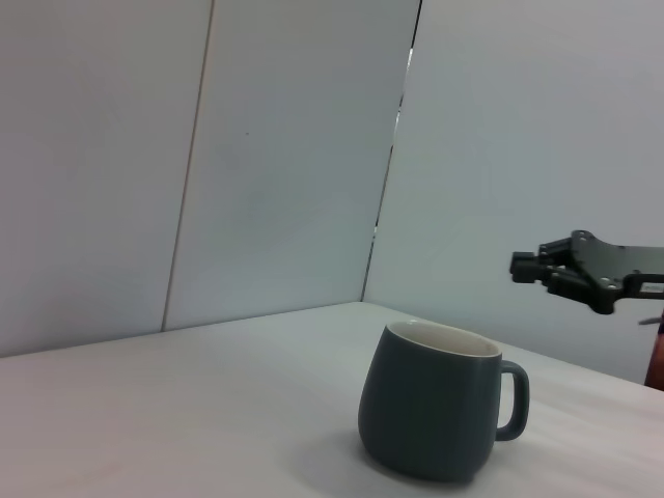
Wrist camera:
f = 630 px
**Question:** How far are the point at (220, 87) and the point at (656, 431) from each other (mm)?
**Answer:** It's about 527 mm.

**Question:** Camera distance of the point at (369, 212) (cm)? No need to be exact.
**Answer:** Its depth is about 93 cm.

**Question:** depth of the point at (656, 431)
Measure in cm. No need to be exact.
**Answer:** Around 60 cm.

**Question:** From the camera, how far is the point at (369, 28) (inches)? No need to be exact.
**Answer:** 32 in from the camera.

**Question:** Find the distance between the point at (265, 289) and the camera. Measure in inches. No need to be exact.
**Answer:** That's 30 in.

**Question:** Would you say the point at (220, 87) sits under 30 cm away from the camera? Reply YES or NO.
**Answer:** NO

